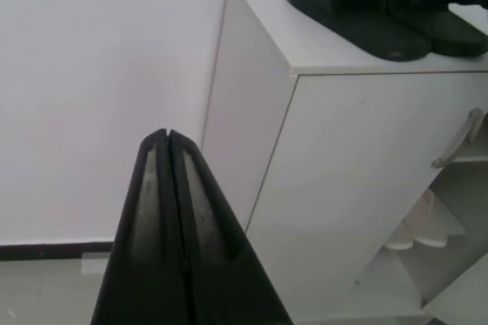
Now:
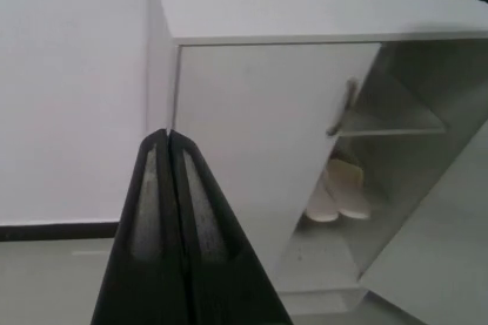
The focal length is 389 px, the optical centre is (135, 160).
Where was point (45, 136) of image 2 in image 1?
[93, 154]
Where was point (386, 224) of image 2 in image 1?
[460, 252]
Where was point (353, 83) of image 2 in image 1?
[476, 116]
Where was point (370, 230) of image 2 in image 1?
[438, 256]
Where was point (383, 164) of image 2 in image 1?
[457, 188]
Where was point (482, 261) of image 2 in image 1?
out of view
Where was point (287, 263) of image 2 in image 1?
[345, 288]
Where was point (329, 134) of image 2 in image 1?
[435, 166]
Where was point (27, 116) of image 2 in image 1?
[77, 134]
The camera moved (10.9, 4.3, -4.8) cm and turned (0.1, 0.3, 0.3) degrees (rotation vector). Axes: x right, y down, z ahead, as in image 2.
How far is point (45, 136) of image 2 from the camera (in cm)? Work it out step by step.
Match in image 1: (93, 154)
Lens distortion: small
With the camera's turn undone = (93, 154) rotated by (-0.1, -0.3, -0.3) degrees = (91, 155)
Parallax in x = 91 - 45 = 46 px
Pixels from centre = 91 - 135 = -44 px
Depth = (focal length * move right - pixels from centre * move ahead) / parallax = (389 * 10.9 - (-44) * (-4.8)) / 46 = (4240.1 - 211.2) / 46 = 4028.9 / 46 = 87.6 cm
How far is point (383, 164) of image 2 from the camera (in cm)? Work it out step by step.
Match in image 1: (457, 188)
Lens distortion: small
With the camera's turn undone = (457, 188) rotated by (-0.1, -0.3, -0.3) degrees = (454, 187)
Parallax in x = 454 - 383 = 71 px
Pixels from centre = 454 - 135 = 319 px
Depth = (focal length * move right - pixels from centre * move ahead) / parallax = (389 * 10.9 - 319 * (-4.8)) / 71 = (4240.1 - (-1531.2)) / 71 = 5771.3 / 71 = 81.3 cm
